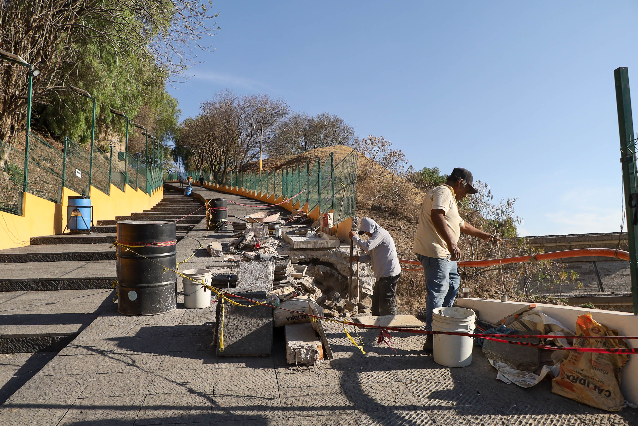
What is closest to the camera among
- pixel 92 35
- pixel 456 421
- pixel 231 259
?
pixel 456 421

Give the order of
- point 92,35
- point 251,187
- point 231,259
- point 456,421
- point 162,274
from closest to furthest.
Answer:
point 456,421 → point 162,274 → point 231,259 → point 92,35 → point 251,187

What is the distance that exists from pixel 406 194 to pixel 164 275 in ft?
49.1

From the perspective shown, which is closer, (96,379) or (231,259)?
(96,379)

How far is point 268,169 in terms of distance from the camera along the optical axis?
47812mm

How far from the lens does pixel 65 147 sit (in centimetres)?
1166

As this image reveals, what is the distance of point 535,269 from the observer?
1284cm

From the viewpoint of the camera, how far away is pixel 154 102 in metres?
28.1

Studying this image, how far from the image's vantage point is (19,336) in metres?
4.52

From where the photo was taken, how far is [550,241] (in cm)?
2533

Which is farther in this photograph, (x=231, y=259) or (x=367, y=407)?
(x=231, y=259)

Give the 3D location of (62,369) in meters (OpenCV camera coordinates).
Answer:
(-2.28, 1.39, 3.54)

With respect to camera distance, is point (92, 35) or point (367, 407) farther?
point (92, 35)

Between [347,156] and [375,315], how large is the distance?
6.20 m

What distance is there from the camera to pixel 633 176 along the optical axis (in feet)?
9.72

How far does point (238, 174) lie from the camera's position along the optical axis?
3297 cm

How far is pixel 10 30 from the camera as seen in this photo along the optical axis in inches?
527

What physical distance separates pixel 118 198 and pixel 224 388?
14.1 m

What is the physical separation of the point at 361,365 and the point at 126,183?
51.5 feet

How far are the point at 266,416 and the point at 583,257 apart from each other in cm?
2733

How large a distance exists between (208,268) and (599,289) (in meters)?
25.3

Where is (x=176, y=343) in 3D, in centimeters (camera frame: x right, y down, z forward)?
(-147, 134, 410)

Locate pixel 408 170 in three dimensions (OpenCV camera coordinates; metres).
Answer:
(4.51, -2.12, 20.08)
